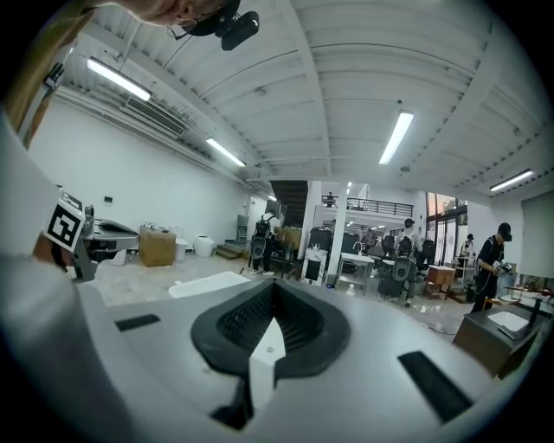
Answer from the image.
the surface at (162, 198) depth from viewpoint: 2.50 metres
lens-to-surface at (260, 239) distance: 2.60 metres
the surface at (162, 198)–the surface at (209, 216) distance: 1.53 metres
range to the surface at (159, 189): 2.42 metres
